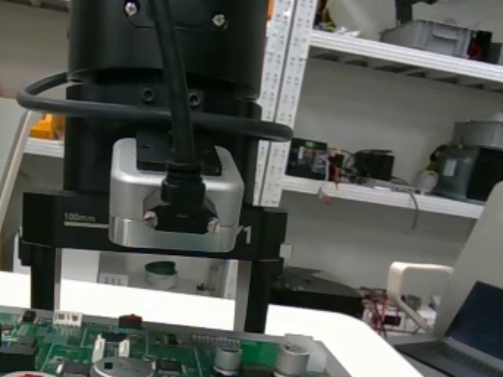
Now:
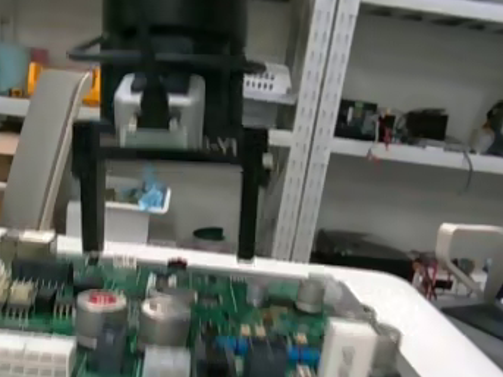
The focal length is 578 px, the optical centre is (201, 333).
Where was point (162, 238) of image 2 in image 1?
[113, 271]
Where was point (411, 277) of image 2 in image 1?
[361, 314]
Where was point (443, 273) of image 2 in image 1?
[392, 309]
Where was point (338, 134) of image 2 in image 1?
[289, 172]
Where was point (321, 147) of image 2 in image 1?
[273, 184]
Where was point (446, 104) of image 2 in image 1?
[392, 146]
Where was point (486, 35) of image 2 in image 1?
[427, 83]
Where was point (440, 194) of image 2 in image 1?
[388, 232]
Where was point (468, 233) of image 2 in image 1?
[418, 272]
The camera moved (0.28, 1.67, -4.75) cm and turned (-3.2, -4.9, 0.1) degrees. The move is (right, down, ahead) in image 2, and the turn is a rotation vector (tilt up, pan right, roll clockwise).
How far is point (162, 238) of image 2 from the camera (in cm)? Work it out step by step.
Match in image 1: (113, 271)
Lens distortion: small
With the camera's turn undone = (113, 271) rotated by (3.2, 4.9, -0.1) degrees = (162, 239)
Parallax in y = 239 - 238 = 1 px, too small to triangulate
Estimated depth ≈ 292.8 cm
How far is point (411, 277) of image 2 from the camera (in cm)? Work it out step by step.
Match in image 1: (361, 314)
Lens distortion: small
With the camera's turn undone = (361, 314) rotated by (3.2, 4.9, -0.1) degrees = (416, 280)
Parallax in x = 416 - 411 = 5 px, too small to triangulate
Estimated depth ≈ 272.9 cm
